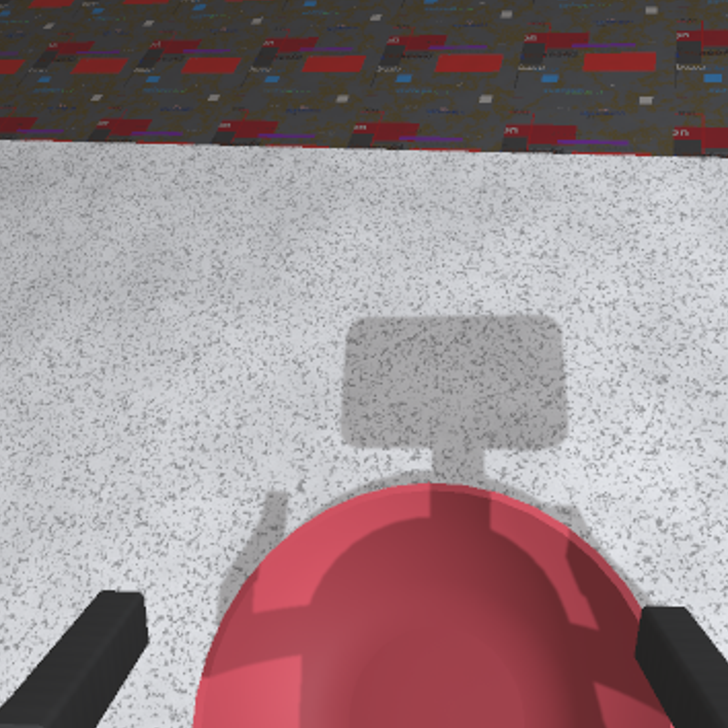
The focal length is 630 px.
Work out whether the point at 270,38 or the point at 182,447 is the more distant one. Answer in a sentence. -> I think the point at 270,38.
At what distance from the camera does the point at 474,173 appear? Tell me briefly. -> Somewhere near 0.376m.
Is the distance from the camera to the point at 165,650 greater than the distance to the point at 640,31? (Y/N) -> N
Estimate the distance between the camera and the point at 274,81. Tell me briefly. -> Approximately 1.805m.
how far the point at 640,31 from the point at 270,38
Tell me briefly. -> About 1.013m, straight-line.
From the camera, how far is the point at 77,463? Tell me briefly. -> Depth: 0.308m.
